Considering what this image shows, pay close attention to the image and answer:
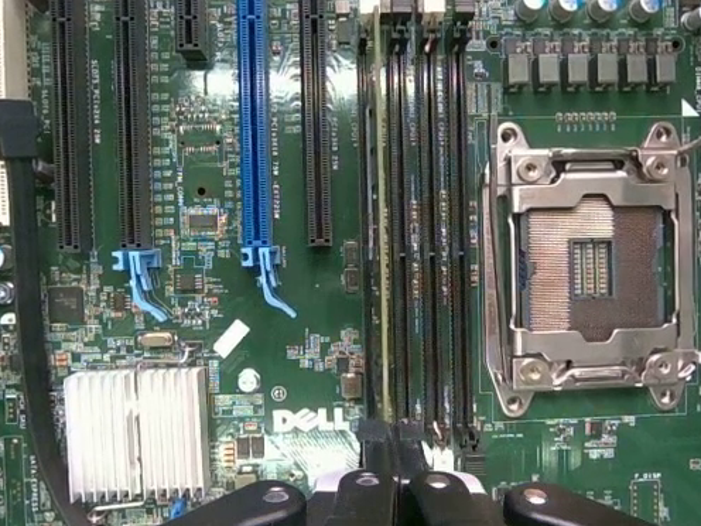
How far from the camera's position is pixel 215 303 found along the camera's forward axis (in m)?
0.192

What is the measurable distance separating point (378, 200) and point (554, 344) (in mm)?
79

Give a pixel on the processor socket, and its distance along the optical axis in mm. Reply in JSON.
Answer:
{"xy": [592, 267], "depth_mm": 195}

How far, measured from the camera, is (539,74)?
0.188 metres

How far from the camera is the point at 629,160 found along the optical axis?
194mm

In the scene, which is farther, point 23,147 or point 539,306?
point 539,306

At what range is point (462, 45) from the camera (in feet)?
0.614

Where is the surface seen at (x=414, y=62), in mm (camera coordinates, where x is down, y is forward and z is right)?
(-69, 190, 22)

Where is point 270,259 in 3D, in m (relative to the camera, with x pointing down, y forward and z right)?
(-0.001, 0.181, -0.026)

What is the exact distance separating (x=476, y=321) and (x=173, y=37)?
0.144 m

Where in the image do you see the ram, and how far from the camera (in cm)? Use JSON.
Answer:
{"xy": [385, 232], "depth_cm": 19.2}

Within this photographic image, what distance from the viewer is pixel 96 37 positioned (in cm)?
18.8

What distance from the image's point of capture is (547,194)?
0.190 metres

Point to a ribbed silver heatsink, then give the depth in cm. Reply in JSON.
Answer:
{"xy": [137, 434], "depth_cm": 18.3}

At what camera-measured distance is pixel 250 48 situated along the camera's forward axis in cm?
18.4

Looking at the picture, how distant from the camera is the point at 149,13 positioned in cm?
18.9

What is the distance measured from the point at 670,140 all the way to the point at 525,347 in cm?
9.1

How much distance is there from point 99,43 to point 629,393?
223 millimetres

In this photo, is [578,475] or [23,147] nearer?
[23,147]

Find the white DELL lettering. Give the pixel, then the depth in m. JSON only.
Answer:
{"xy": [315, 420], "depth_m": 0.195}
